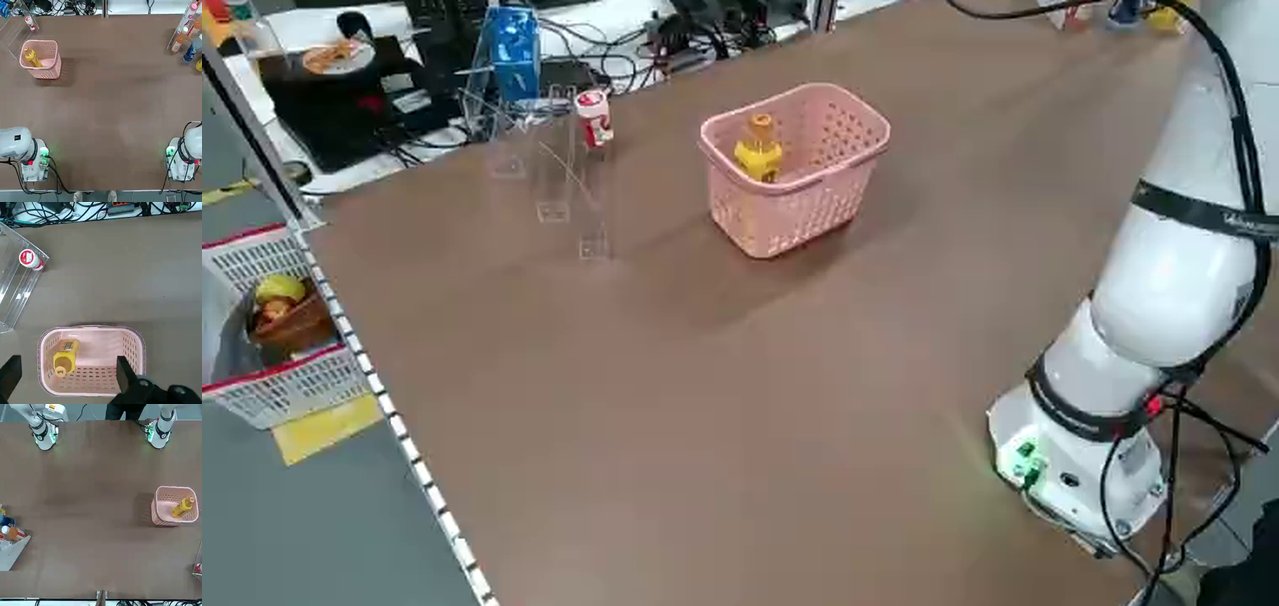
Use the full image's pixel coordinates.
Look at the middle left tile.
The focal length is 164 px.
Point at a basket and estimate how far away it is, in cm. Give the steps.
Location: (137, 345)
Endpoints: (37, 361), (145, 361)
Apparent size = 145 - 37 = 108 px
True size ≈ 29.9 cm
Distance from the camera = focal length · true size / apparent size = 164 · 29.9 / 108 = 45.4 cm
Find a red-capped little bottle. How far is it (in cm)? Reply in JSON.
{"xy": [29, 259], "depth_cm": 50.7}
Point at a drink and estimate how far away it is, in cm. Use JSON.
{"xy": [64, 355], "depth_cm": 45.3}
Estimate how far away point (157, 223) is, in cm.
59.4
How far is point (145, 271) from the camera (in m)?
0.603
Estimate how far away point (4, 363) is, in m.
0.653
